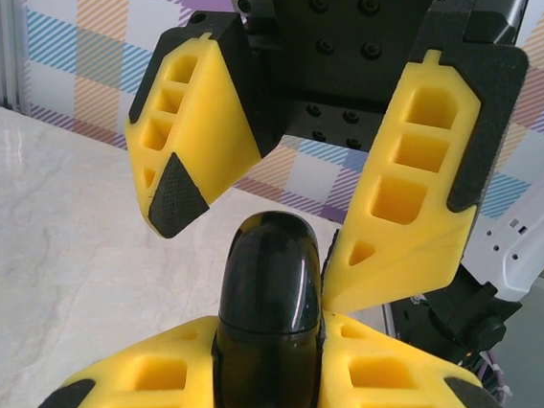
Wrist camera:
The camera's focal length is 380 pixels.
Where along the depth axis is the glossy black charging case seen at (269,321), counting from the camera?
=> 65 mm.
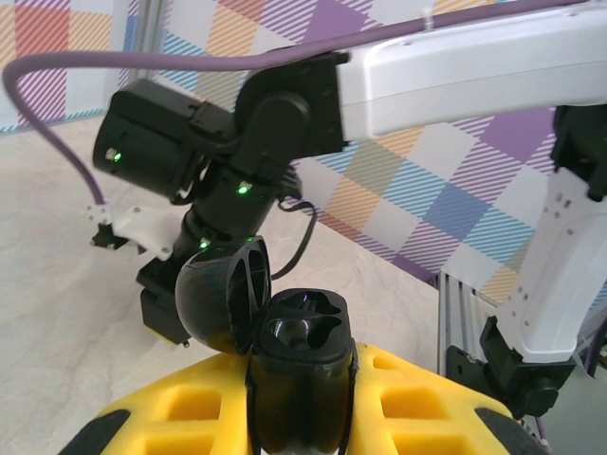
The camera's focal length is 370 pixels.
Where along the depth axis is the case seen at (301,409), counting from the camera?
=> 67 mm.
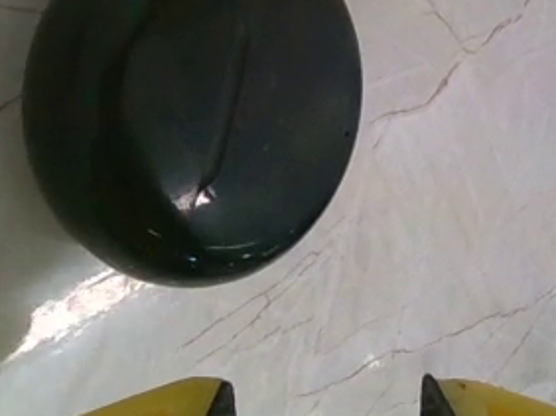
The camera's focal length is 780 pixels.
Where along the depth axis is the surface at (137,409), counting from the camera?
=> 85 mm.
